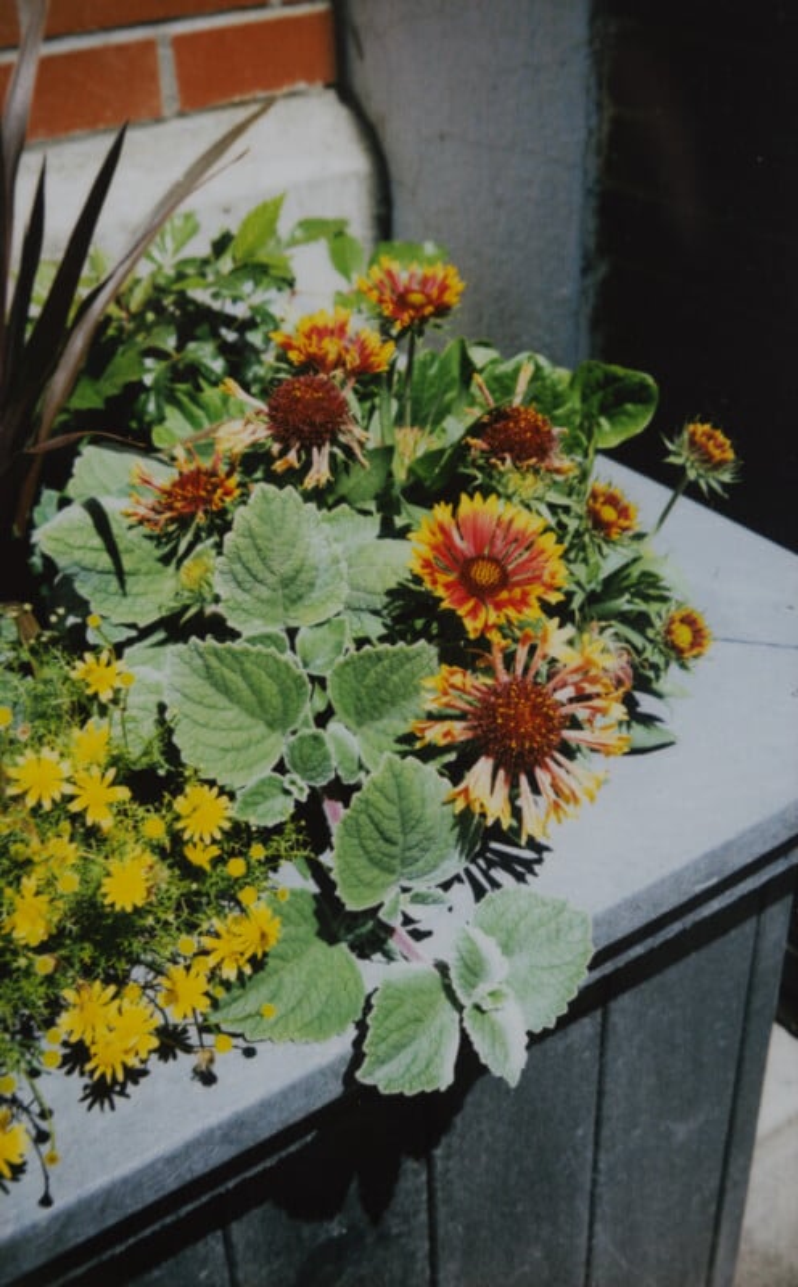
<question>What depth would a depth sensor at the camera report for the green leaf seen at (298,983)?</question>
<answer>Its depth is about 62.4 cm.</answer>
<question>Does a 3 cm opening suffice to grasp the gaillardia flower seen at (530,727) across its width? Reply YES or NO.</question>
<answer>NO</answer>
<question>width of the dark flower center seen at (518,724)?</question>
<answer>Close to 3.4 cm.</answer>
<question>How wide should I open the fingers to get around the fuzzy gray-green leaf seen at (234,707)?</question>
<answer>roughly 5.3 cm</answer>
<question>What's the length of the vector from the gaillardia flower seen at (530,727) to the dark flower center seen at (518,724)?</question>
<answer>0.4 cm</answer>
